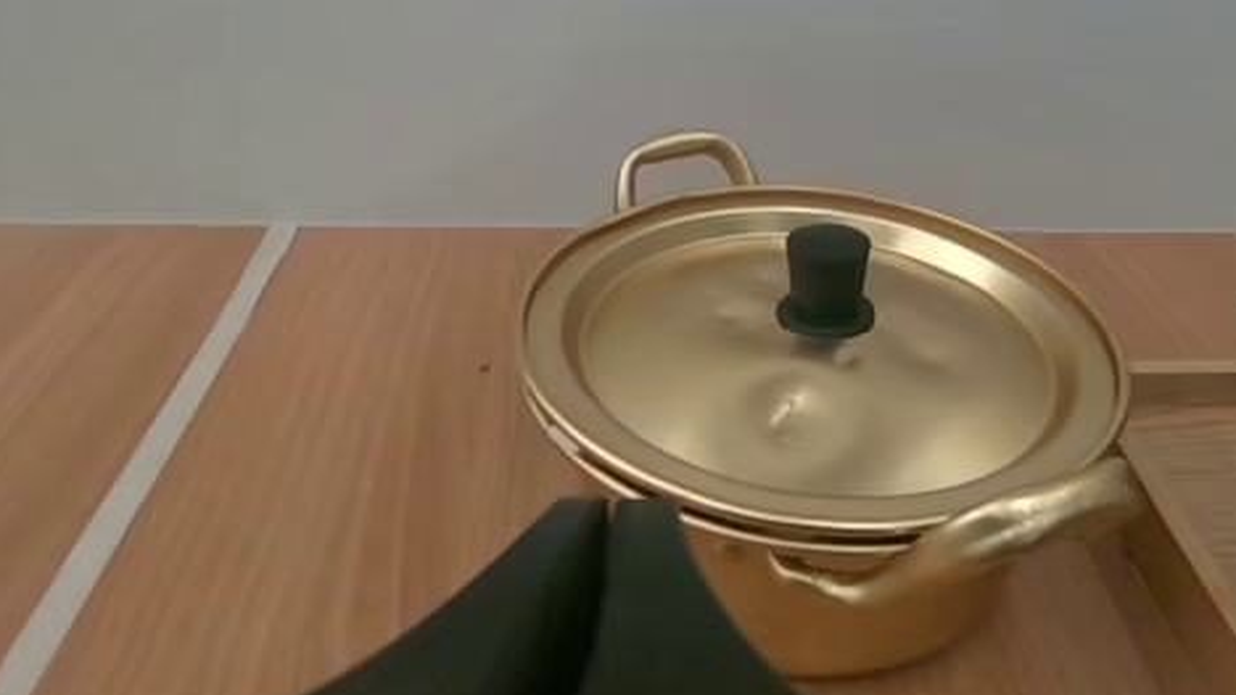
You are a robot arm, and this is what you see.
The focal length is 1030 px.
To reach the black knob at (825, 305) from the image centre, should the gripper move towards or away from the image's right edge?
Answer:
towards
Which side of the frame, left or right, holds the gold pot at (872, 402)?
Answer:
right
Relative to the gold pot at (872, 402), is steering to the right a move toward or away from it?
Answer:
toward
